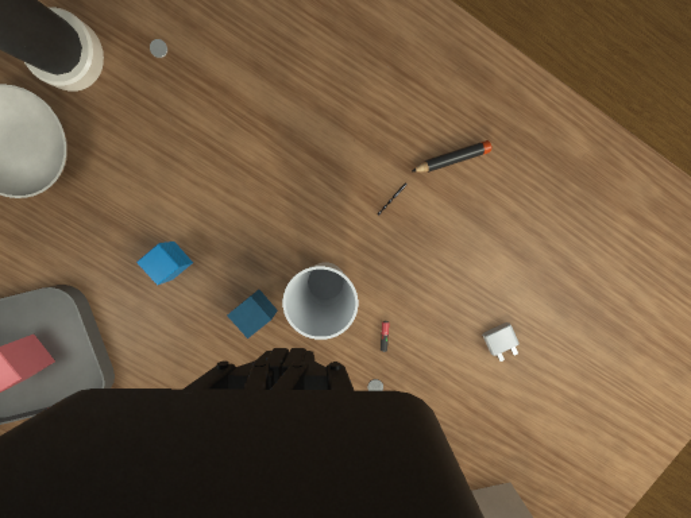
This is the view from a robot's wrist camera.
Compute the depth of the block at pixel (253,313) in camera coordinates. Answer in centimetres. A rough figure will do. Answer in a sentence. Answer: The scene depth at the block at pixel (253,313) is 40 centimetres.
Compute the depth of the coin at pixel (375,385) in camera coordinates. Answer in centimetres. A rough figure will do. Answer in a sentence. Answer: The scene depth at the coin at pixel (375,385) is 46 centimetres.
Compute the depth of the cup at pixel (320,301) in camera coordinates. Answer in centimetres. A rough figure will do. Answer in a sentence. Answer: The scene depth at the cup at pixel (320,301) is 43 centimetres.
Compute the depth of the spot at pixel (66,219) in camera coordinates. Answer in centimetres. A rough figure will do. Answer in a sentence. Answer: The scene depth at the spot at pixel (66,219) is 42 centimetres.
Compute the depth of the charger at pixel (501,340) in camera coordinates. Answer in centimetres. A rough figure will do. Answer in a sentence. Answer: The scene depth at the charger at pixel (501,340) is 44 centimetres.
